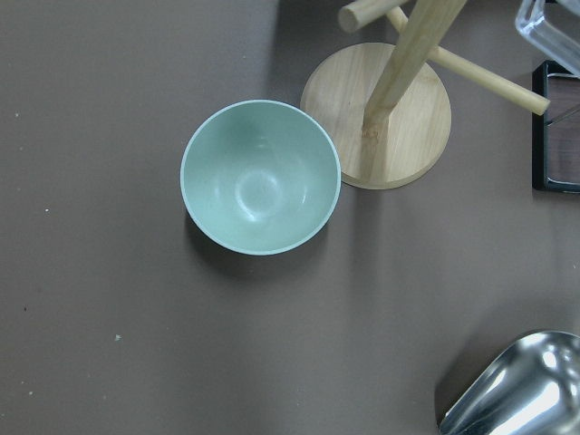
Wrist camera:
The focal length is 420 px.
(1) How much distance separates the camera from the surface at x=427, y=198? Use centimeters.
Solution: 40.9
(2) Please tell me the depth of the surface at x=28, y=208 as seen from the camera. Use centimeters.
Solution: 39.6
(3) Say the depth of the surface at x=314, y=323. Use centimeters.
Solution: 38.7
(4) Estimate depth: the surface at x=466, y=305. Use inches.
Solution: 15.5
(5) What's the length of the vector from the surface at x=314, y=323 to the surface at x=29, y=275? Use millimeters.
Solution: 266
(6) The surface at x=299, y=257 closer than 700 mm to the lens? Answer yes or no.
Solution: Yes.
